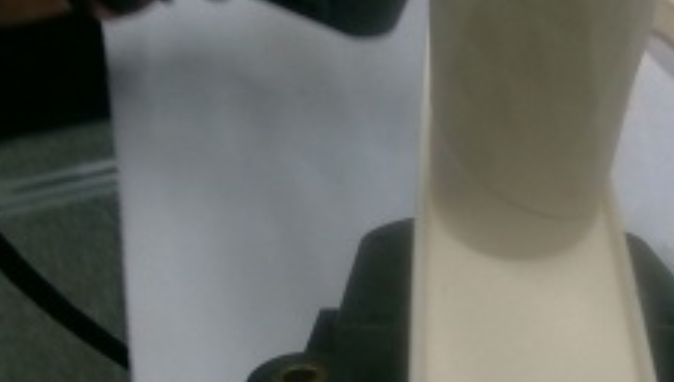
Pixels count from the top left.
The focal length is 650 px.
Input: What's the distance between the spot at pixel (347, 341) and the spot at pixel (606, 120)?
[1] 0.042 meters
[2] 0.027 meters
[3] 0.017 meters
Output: [1]
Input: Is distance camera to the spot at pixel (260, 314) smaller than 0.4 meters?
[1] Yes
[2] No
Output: [1]
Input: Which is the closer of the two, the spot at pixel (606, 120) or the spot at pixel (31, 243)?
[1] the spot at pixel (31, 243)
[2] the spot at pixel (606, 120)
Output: [2]
